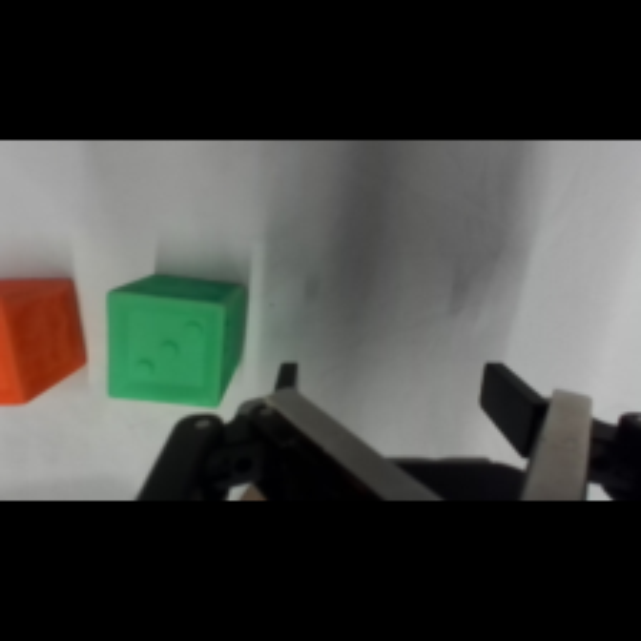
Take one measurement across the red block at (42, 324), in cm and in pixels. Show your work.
Real size ≈ 5.7 cm
Edge pixels: (42, 281), (42, 390)
Apparent size = 390 - 281 = 109 px
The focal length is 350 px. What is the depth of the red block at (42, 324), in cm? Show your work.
Depth = focal length × real size / apparent size = 350 × 5.7 / 109 = 18.3 cm
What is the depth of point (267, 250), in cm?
20.2
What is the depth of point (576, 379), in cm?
23.2
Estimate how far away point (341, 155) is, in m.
0.191
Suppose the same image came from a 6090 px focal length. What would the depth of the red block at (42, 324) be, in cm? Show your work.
Depth = focal length × real size / apparent size = 6090 × 5.7 / 109 = 318.5 cm
